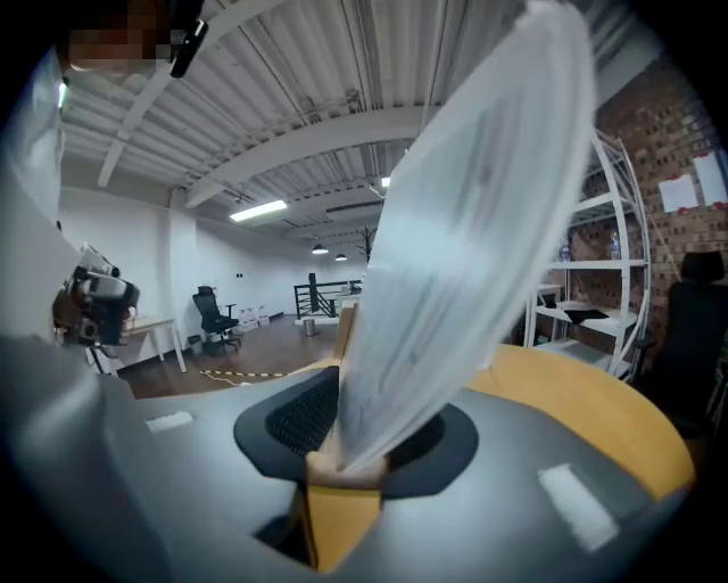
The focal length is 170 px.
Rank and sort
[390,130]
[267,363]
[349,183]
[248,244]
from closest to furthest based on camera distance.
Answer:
[390,130], [267,363], [349,183], [248,244]

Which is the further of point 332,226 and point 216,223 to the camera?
point 332,226

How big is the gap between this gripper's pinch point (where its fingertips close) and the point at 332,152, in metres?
3.264

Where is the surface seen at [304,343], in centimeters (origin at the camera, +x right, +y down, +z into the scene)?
(-111.8, 108.9, 306.7)

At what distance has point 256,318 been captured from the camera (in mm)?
4391

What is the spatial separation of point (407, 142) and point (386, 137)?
0.845 m

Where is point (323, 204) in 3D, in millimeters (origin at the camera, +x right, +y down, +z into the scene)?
(-962, -1984, 3884)

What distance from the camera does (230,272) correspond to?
3713 millimetres

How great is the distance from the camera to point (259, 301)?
470.9cm

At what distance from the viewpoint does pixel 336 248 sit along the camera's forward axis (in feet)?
16.954

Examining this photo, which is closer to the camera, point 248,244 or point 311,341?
point 311,341

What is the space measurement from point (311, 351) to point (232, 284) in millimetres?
2919

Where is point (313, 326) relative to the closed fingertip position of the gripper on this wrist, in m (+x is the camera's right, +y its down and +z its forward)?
(-1.040, 0.793, 3.365)

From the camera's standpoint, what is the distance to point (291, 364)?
224.6cm

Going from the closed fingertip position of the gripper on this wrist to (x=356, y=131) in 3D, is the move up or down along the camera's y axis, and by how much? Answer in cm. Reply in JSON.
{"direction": "up", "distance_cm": 190.8}

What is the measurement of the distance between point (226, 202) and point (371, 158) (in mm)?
3320

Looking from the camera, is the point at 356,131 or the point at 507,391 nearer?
the point at 507,391

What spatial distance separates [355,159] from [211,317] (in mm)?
3957

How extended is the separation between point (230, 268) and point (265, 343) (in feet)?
7.313

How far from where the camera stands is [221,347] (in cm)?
271.5

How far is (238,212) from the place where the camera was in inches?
108.10

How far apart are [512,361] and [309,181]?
4012 millimetres

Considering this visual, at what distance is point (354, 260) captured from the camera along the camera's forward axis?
5190 millimetres

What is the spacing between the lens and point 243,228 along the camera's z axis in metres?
4.159

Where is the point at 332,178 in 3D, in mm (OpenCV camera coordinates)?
(-632, -2238, 3191)

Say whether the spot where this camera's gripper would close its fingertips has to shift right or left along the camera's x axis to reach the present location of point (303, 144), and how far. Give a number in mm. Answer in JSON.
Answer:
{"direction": "left", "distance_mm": 767}

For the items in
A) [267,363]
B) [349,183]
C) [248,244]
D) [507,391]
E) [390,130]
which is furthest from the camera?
[248,244]
